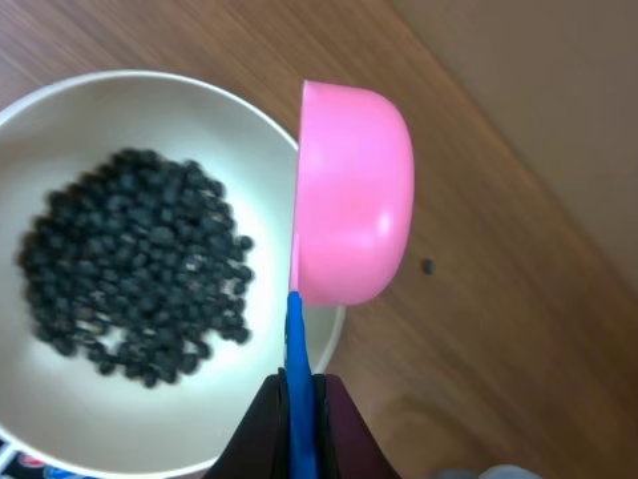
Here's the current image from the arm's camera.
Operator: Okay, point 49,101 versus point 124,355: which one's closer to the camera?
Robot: Point 49,101.
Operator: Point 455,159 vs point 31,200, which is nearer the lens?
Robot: Point 31,200.
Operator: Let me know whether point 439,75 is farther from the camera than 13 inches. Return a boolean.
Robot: True
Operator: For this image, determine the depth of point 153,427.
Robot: 7.7 inches.
